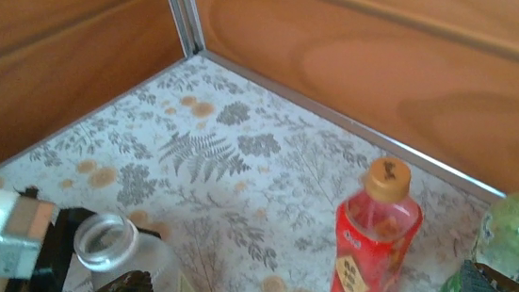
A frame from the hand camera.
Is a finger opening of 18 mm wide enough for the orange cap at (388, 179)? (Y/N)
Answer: N.
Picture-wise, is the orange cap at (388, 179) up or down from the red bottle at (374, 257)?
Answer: up
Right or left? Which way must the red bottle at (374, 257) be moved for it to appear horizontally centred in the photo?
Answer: left
